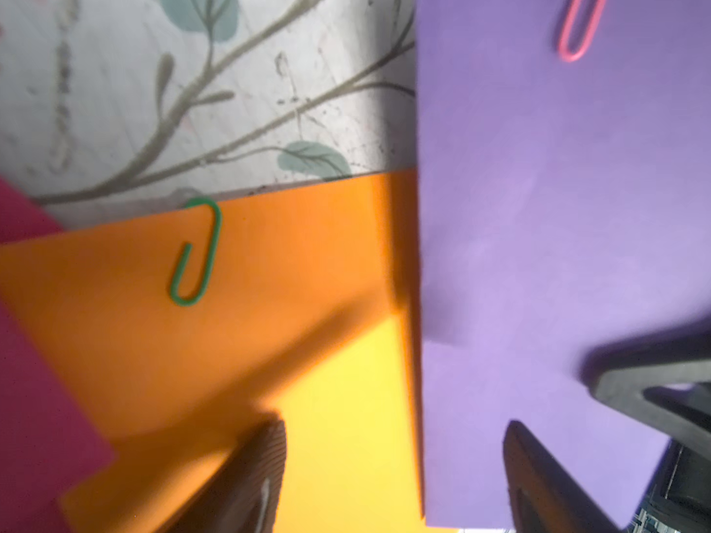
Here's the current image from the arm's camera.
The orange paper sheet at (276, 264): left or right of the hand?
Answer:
left
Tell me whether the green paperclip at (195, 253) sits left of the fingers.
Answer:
Yes.
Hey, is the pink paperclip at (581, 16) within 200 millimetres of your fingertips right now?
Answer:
Yes.
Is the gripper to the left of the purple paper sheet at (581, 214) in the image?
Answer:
Yes.
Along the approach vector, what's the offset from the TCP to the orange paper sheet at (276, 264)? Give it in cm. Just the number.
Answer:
1.2
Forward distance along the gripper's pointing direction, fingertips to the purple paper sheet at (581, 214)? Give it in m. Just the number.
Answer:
0.025
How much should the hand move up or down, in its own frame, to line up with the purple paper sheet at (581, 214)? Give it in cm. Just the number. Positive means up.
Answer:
5.5
